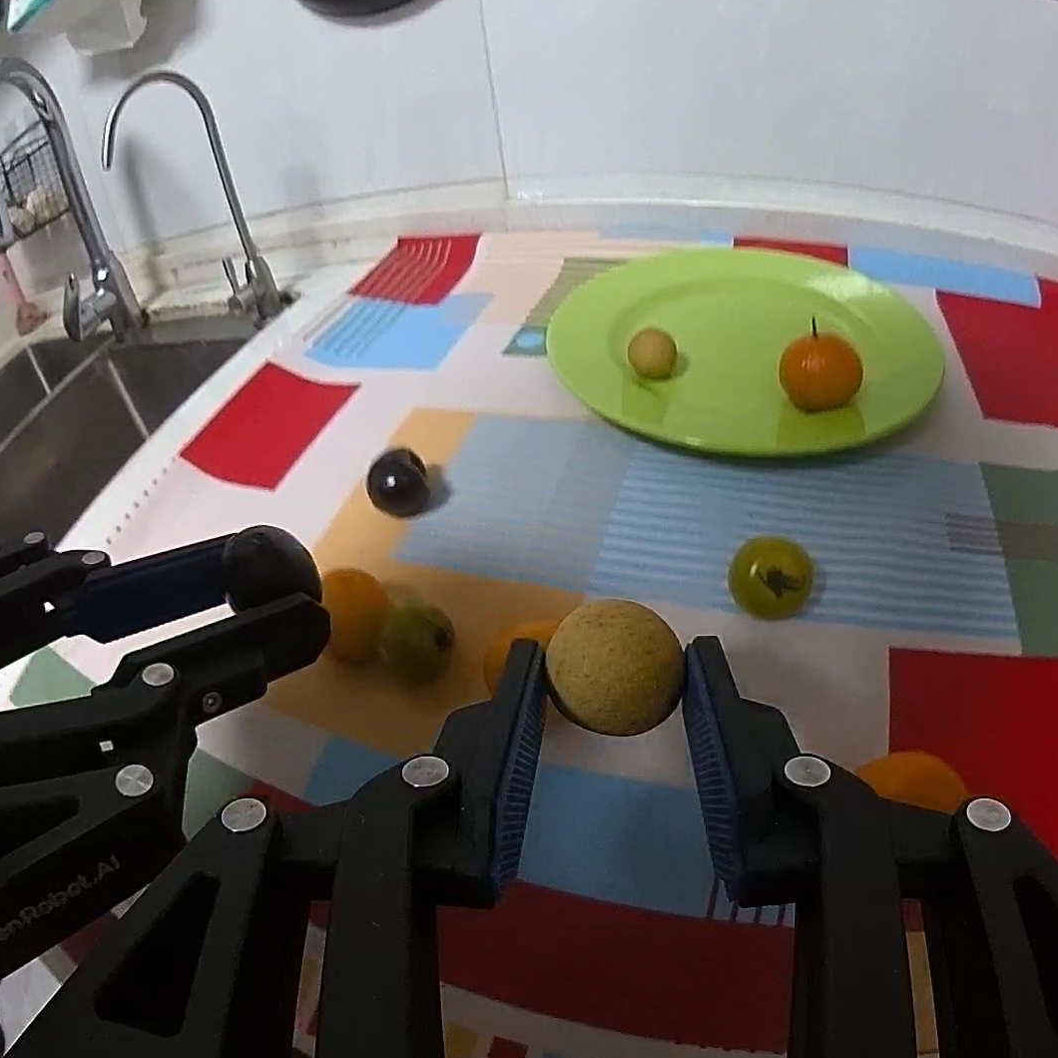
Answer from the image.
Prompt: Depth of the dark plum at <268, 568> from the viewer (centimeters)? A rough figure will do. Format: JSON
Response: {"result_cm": 12}

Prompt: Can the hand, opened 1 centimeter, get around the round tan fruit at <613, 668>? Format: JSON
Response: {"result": false}

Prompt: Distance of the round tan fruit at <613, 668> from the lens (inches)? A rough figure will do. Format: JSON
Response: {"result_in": 4}

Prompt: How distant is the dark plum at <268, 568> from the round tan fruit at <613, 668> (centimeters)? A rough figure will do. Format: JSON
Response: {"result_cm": 8}

